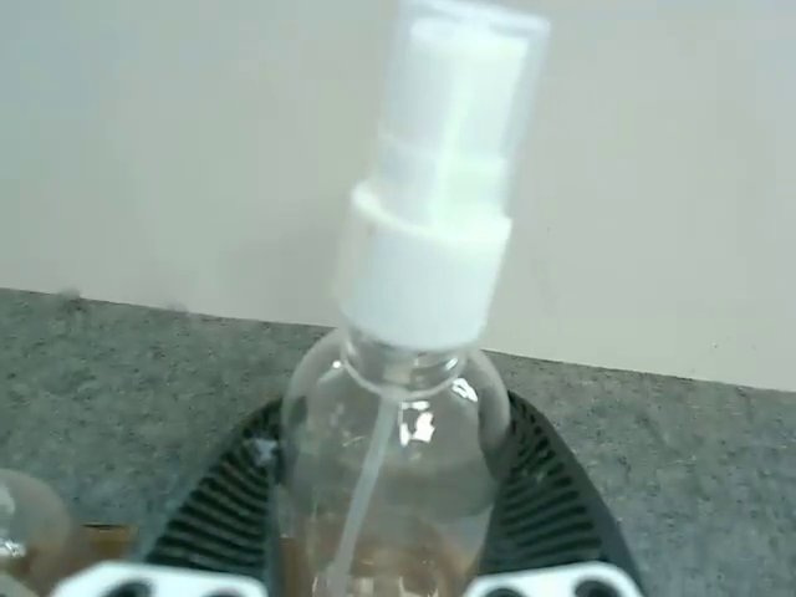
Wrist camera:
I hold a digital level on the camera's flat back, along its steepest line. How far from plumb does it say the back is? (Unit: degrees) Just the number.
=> 36
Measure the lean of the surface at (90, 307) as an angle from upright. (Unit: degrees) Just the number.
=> 90
